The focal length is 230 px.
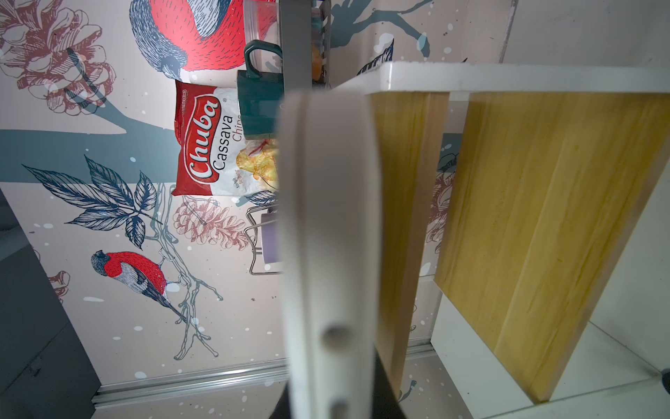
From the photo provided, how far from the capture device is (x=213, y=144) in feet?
1.230

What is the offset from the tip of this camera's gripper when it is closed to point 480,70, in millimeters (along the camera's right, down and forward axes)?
(70, -113, 20)

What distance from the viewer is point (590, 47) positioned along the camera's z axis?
12.70 inches

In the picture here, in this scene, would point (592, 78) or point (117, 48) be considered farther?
point (117, 48)

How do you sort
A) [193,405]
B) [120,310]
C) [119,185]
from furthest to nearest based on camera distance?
[193,405], [120,310], [119,185]

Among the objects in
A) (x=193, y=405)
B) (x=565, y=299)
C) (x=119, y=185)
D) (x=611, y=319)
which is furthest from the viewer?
(x=193, y=405)

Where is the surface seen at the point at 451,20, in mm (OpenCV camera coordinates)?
(235, -353, 475)

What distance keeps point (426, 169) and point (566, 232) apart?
0.181 meters

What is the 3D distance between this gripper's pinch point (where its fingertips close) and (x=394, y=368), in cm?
11.5

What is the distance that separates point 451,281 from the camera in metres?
0.371

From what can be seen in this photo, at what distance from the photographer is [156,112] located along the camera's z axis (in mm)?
434

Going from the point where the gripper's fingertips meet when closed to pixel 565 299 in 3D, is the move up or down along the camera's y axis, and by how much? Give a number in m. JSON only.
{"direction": "down", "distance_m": 0.027}

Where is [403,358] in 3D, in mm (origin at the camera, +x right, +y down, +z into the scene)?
(52, 108, 179)

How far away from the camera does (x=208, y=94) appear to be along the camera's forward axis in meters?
0.387

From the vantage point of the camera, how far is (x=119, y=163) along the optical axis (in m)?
0.449

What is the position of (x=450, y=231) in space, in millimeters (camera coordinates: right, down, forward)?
(182, 35, 371)

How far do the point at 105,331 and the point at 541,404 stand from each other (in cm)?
83.0

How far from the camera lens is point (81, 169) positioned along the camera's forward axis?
43.8 cm

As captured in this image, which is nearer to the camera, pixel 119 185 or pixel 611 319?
pixel 611 319

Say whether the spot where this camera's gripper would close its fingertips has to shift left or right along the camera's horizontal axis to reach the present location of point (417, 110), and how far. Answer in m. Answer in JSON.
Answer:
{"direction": "right", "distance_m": 0.044}

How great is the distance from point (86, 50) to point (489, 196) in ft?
2.121

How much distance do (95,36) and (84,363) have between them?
26.51 inches

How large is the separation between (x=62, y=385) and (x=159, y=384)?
0.185 meters

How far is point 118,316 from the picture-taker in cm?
55.5

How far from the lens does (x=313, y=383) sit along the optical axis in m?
0.053

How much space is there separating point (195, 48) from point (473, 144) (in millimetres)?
480

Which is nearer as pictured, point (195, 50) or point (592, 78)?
point (592, 78)
